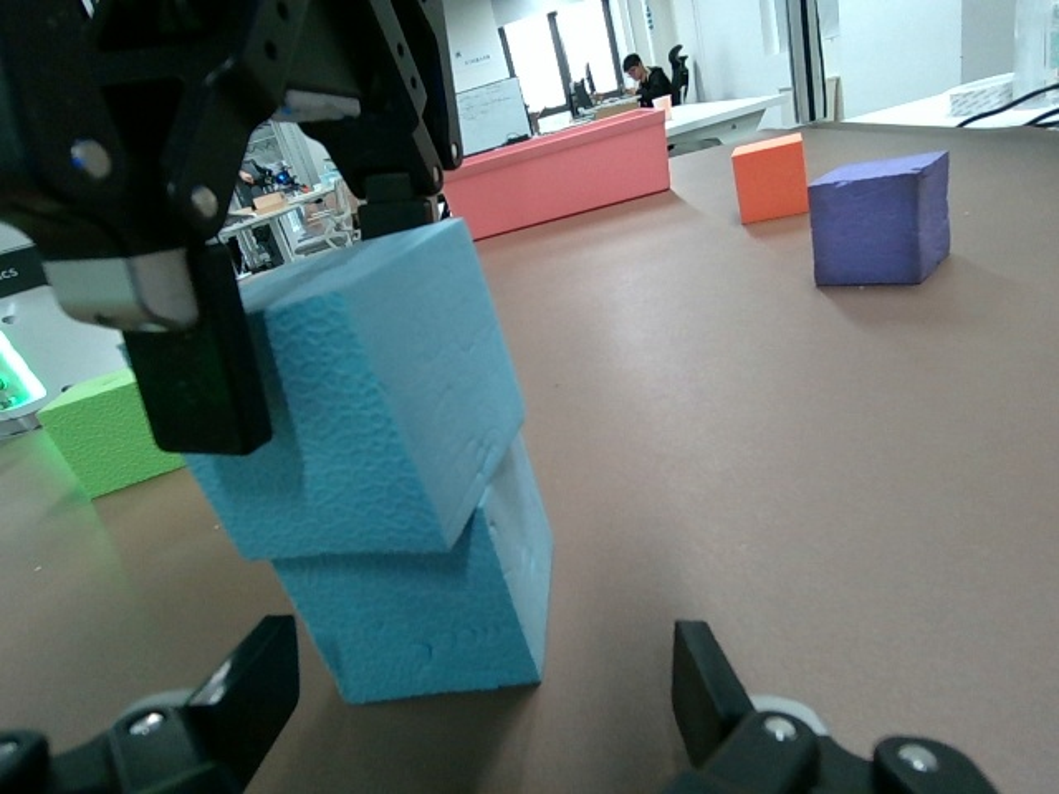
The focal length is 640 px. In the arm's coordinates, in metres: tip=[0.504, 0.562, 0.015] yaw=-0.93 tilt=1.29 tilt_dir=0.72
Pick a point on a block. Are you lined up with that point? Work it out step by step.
Block: at (881, 210)
Going straight down, the gripper lands at: (491, 632)
Error right in the picture: about 0.214 m
Error up in the picture: about 0.228 m
Picture right, in the arm's axes = (cos(yaw), sin(yaw)) = (cos(-0.93), sin(-0.93)) = (0.598, -0.802)
Picture up, in the arm's axes = (-sin(yaw), cos(yaw)) = (0.802, 0.598)
Move = error right * picture right + error up * picture up = 0.214 * (0.598, -0.802) + 0.228 * (0.802, 0.598) = (0.311, -0.035) m
New position = tip + move = (0.504, 0.562) + (0.311, -0.035) = (0.815, 0.527) m
Length of the move = sqrt(0.311^2 + (-0.035)^2) = 0.313 m
Lined up (within 0.02 m)? 0.313 >= 0.02, so no
